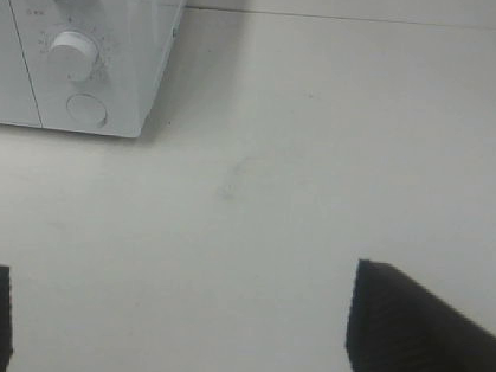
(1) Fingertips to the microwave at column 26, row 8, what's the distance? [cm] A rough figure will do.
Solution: 38 cm away.
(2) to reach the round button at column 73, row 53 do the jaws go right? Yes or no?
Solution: No.
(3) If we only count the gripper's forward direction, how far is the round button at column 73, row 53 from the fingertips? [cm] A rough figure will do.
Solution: Looks like 35 cm.
